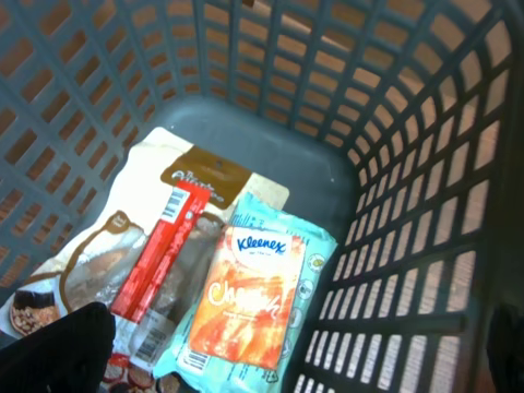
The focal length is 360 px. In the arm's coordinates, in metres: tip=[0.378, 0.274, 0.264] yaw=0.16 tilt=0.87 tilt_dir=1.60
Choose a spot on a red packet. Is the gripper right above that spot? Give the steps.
Red packet: at (162, 257)
Going straight down, the gripper lands at: (262, 335)
Offset right in the image: about -0.079 m
Offset up in the image: about 0.062 m
Image right, in the arm's axes = (cos(yaw), sin(yaw)) = (cos(0.16), sin(0.16)) = (0.987, 0.159)
Image up, in the arm's axes = (-sin(yaw), cos(yaw)) = (-0.159, 0.987)
Move = offset right * image right + offset up * image up = -0.079 * (0.987, 0.159) + 0.062 * (-0.159, 0.987) = (-0.088, 0.049) m
Goal = tip + move = (0.378, 0.274) + (-0.088, 0.049) = (0.290, 0.323) m
Distance to move = sqrt((-0.088)^2 + 0.049^2) = 0.101 m
Lined up (within 0.02 m)? 0.101 >= 0.02, so no
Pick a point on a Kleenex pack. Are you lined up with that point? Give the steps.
Kleenex pack: at (257, 300)
Going straight down, the gripper lands at: (262, 335)
Offset right in the image: about -0.004 m
Offset up in the image: about 0.018 m
Image right, in the arm's axes = (cos(yaw), sin(yaw)) = (cos(0.16), sin(0.16)) = (0.987, 0.159)
Image up, in the arm's axes = (-sin(yaw), cos(yaw)) = (-0.159, 0.987)
Move = offset right * image right + offset up * image up = -0.004 * (0.987, 0.159) + 0.018 * (-0.159, 0.987) = (-0.007, 0.017) m
Goal = tip + move = (0.378, 0.274) + (-0.007, 0.017) = (0.371, 0.291) m
Distance to move = sqrt((-0.007)^2 + 0.017^2) = 0.018 m
Lined up (within 0.02 m)? 0.018 < 0.02, so yes
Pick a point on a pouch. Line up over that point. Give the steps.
Pouch: at (202, 174)
Going straight down, the gripper lands at: (262, 335)
Offset right in the image: about -0.057 m
Offset up in the image: about 0.150 m
Image right, in the arm's axes = (cos(yaw), sin(yaw)) = (cos(0.16), sin(0.16)) = (0.987, 0.159)
Image up, in the arm's axes = (-sin(yaw), cos(yaw)) = (-0.159, 0.987)
Move = offset right * image right + offset up * image up = -0.057 * (0.987, 0.159) + 0.150 * (-0.159, 0.987) = (-0.080, 0.139) m
Goal = tip + move = (0.378, 0.274) + (-0.080, 0.139) = (0.298, 0.413) m
Distance to move = sqrt((-0.080)^2 + 0.139^2) = 0.160 m
Already lined up (within 0.02 m)? 0.160 >= 0.02, so no
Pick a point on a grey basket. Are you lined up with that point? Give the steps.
Grey basket: at (425, 251)
Going straight down, the gripper lands at: (262, 335)
Offset right in the image: about 0.083 m
Offset up in the image: about 0.041 m
Image right, in the arm's axes = (cos(yaw), sin(yaw)) = (cos(0.16), sin(0.16)) = (0.987, 0.159)
Image up, in the arm's axes = (-sin(yaw), cos(yaw)) = (-0.159, 0.987)
Move = offset right * image right + offset up * image up = 0.083 * (0.987, 0.159) + 0.041 * (-0.159, 0.987) = (0.075, 0.054) m
Goal = tip + move = (0.378, 0.274) + (0.075, 0.054) = (0.453, 0.328) m
Distance to move = sqrt(0.075^2 + 0.054^2) = 0.092 m
Lined up (within 0.02 m)? 0.092 >= 0.02, so no
